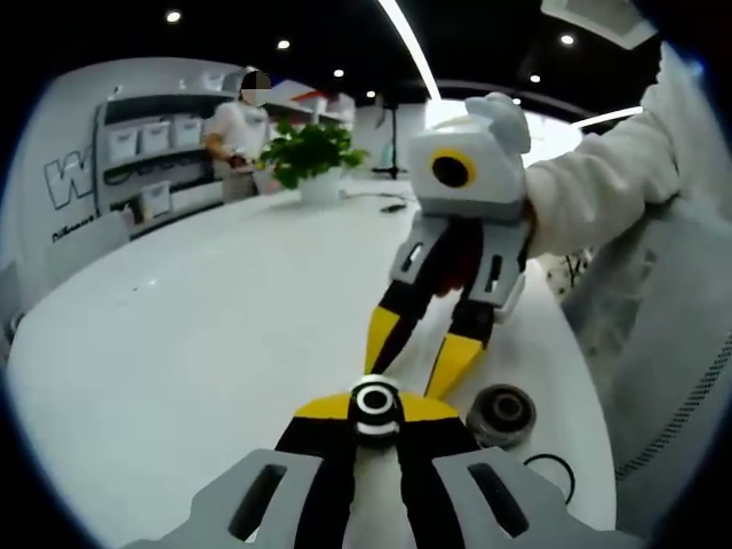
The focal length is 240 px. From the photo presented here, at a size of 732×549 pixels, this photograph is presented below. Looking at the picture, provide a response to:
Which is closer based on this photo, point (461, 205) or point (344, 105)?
point (461, 205)

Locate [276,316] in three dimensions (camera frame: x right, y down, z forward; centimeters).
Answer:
(-9.2, 3.4, 22.0)

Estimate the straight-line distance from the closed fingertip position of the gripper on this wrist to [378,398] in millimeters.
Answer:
6

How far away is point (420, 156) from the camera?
129 mm

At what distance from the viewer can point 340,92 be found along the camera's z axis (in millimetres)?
3523

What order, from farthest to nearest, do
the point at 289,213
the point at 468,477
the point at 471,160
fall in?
the point at 289,213 > the point at 471,160 > the point at 468,477

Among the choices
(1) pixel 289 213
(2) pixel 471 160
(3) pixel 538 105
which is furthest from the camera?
(3) pixel 538 105

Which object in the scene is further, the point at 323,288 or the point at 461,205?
the point at 323,288

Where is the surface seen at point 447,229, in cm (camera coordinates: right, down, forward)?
(5.4, -3.6, 16.3)

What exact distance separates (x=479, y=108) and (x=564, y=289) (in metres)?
2.22

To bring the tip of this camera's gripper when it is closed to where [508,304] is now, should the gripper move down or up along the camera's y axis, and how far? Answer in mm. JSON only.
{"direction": "up", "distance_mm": 45}

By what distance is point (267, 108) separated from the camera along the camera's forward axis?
7.072 ft

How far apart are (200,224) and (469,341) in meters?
0.82

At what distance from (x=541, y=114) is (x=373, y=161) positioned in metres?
3.93

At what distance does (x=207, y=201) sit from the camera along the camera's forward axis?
1919 mm

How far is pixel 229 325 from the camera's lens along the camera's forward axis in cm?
20.3

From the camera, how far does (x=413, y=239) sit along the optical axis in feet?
0.57

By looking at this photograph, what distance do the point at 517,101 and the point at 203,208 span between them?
5.64 meters

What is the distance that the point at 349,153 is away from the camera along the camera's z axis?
0.70 meters

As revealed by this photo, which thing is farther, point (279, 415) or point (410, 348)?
point (410, 348)

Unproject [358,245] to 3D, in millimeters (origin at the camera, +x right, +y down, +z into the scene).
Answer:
(-22, -59, 399)

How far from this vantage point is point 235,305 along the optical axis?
0.763ft

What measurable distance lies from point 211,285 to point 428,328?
27.5 cm

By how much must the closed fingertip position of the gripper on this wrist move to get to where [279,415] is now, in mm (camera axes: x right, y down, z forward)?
(-60, 25, 11)

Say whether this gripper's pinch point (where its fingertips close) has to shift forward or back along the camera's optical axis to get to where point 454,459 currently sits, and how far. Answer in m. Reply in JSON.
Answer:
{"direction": "back", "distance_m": 0.061}

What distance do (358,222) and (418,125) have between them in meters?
4.96

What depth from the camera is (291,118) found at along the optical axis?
2791mm
